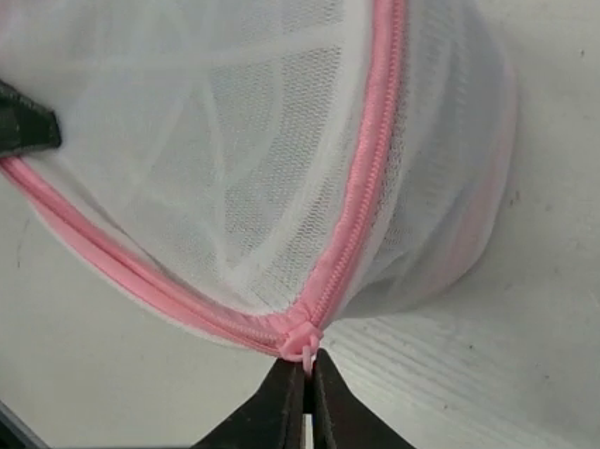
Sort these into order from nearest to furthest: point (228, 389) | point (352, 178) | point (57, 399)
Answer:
point (352, 178) < point (228, 389) < point (57, 399)

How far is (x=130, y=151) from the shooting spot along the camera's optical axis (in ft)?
0.584

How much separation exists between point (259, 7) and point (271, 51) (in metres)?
0.013

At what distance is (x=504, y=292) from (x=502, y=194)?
0.042 metres

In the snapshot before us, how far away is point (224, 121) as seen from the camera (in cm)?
15.5

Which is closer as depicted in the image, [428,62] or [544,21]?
[428,62]

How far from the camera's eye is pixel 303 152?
13.5 centimetres

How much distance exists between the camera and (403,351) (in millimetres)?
258

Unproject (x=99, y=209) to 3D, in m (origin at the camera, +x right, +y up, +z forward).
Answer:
(-0.064, 0.005, 0.180)

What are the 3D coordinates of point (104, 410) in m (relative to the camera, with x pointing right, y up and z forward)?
(-0.138, -0.131, 0.382)

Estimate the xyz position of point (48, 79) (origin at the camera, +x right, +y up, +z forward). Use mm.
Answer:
(-86, 50, 196)

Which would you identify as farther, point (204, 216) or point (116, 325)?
point (116, 325)

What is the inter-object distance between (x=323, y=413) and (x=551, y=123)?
189 millimetres

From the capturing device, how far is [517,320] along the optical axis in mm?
230

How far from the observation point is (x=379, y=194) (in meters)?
0.125

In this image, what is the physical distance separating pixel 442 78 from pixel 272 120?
0.043m

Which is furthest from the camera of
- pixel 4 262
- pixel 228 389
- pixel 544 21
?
pixel 4 262

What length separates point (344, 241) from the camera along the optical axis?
12.3 centimetres

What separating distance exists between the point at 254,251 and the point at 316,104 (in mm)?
38

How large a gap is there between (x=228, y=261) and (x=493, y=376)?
5.76 inches

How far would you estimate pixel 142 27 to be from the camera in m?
0.179

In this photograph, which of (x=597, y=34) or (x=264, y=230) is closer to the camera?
(x=264, y=230)

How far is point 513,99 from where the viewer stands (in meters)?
0.241
